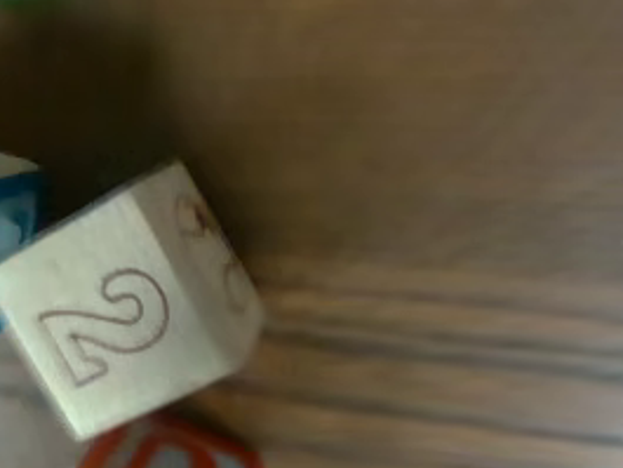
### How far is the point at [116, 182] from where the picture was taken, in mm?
About 141 mm

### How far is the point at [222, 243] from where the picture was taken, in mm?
About 136 mm

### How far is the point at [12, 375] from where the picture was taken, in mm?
About 151 mm

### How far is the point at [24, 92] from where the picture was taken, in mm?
About 139 mm

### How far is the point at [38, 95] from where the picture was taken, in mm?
About 139 mm

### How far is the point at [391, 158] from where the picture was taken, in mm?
About 137 mm

